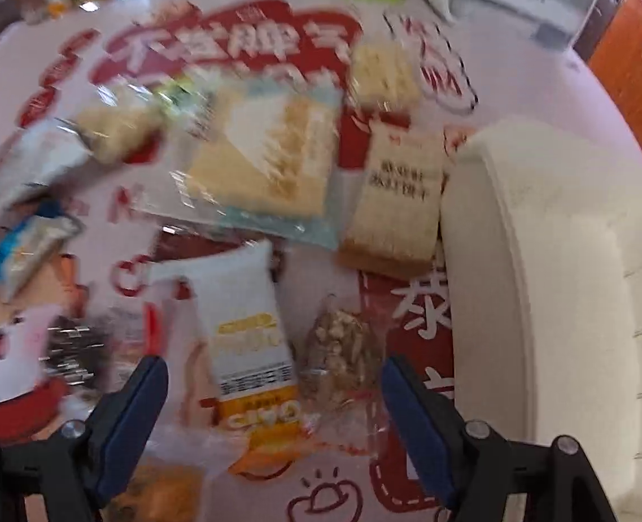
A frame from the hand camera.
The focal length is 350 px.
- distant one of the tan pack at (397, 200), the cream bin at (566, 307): tan pack
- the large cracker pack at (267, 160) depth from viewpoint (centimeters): 21.4
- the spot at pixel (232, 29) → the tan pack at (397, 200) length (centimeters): 28.0
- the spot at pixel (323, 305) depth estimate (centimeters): 21.0
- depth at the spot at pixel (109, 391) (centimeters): 17.2
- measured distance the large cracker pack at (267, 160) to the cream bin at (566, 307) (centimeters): 19.2
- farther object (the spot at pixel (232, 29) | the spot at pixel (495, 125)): spot at pixel (232, 29)
